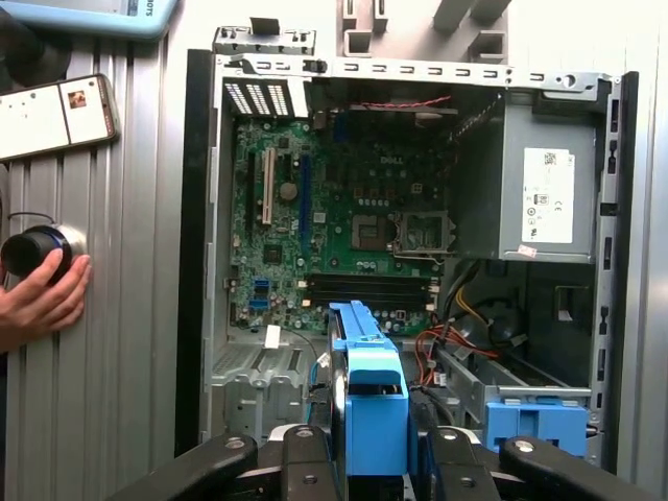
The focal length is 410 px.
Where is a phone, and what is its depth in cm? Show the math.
Position in the image: (68, 114)
Opposite edges: (48, 85), (61, 149)
Span in the image = sqrt((61 - 48)**2 + (149 - 85)**2) = 65 px
True span ~ 7.7 cm
Distance from the camera = focal length * true span / span in the image = 410 * 7.7 / 65 = 48.6 cm
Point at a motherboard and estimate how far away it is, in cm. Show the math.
Position in the image: (339, 219)
Opposite edges: (233, 219), (448, 225)
Span in the image = sqrt((448 - 233)**2 + (225 - 219)**2) = 215 px
True span ~ 24.3 cm
Distance from the camera = focal length * true span / span in the image = 410 * 24.3 / 215 = 46.3 cm
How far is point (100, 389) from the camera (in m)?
0.49
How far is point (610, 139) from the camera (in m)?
0.33
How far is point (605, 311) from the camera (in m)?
0.33
